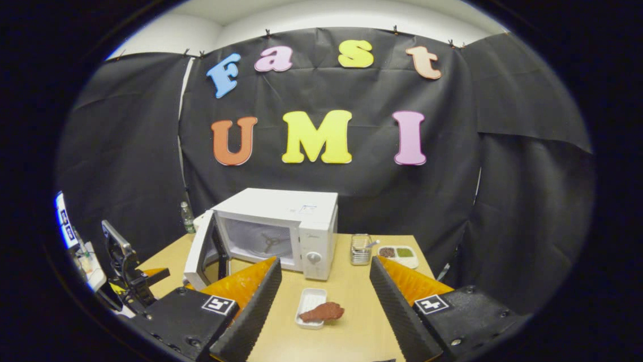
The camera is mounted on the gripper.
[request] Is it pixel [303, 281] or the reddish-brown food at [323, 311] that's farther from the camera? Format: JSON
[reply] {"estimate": "pixel [303, 281]"}
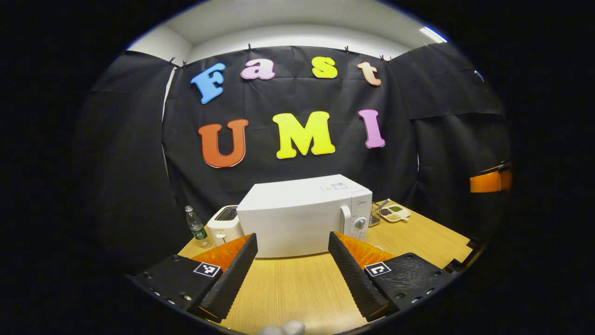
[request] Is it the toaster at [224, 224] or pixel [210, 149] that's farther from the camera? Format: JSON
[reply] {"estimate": "pixel [210, 149]"}
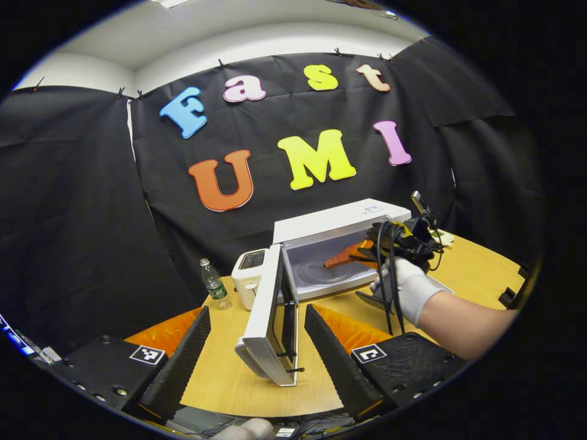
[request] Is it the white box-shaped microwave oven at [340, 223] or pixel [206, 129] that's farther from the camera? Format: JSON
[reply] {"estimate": "pixel [206, 129]"}
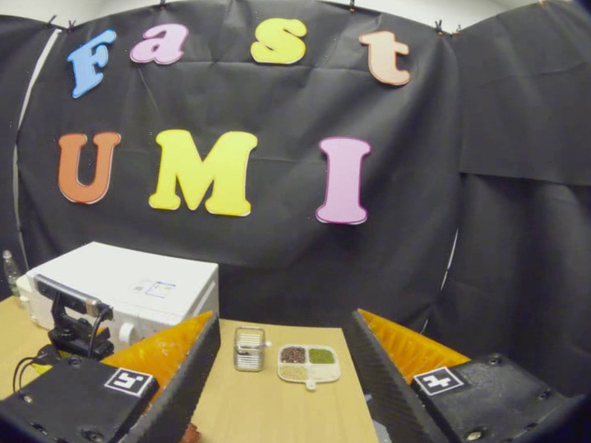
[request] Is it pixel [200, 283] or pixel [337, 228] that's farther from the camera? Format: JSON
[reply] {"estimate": "pixel [337, 228]"}
